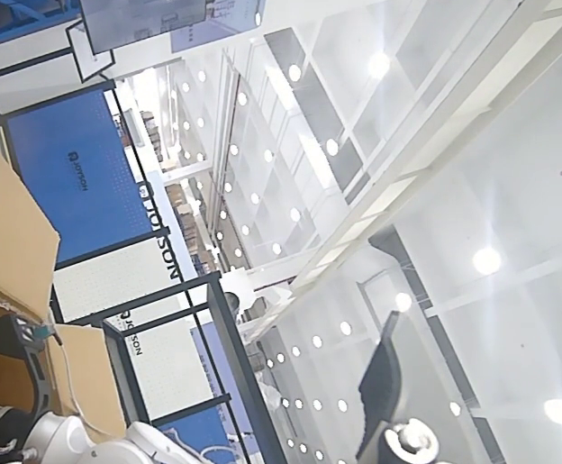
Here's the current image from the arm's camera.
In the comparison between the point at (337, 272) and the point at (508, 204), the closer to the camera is the point at (508, 204).
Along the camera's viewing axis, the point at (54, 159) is 338 centimeters out.
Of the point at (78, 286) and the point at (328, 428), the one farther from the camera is the point at (328, 428).
